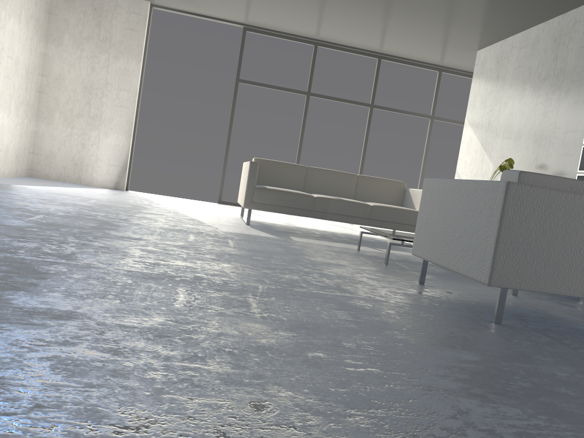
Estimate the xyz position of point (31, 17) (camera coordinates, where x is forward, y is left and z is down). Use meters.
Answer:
(5.87, 3.02, -2.34)

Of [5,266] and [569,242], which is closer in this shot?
[5,266]

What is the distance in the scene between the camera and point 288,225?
17.6ft

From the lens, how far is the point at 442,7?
5.27 m

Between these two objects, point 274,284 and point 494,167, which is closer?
point 274,284

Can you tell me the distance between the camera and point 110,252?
234 centimetres

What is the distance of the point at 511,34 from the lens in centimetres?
575

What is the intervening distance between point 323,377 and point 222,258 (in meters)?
1.54

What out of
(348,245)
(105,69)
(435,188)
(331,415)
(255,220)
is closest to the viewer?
(331,415)

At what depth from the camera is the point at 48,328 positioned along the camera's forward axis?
126 cm

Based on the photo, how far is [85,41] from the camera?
651 cm

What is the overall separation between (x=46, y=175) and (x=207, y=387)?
20.9ft

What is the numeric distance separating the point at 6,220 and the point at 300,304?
188 cm

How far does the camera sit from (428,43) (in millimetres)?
6539

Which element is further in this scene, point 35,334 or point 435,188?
point 435,188

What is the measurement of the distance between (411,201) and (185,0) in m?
3.77

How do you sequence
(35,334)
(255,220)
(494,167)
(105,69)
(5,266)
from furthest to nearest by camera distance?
(105,69) → (494,167) → (255,220) → (5,266) → (35,334)

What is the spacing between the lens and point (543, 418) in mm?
1177

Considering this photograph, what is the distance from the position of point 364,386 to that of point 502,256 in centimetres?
115

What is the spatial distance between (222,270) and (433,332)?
3.30ft

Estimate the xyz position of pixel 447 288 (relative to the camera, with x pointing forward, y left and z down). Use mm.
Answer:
(2858, -881, 392)

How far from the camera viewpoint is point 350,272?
2.88 meters

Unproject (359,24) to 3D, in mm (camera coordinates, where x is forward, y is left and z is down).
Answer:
(6208, -823, -2391)
